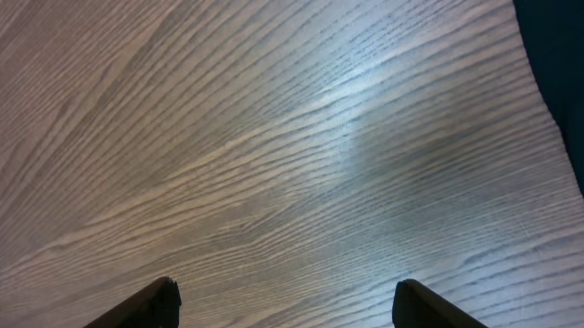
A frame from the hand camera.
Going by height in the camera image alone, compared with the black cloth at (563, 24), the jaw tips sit lower.
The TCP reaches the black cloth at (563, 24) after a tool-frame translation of 165 millimetres right, 75 millimetres up and 142 millimetres forward.
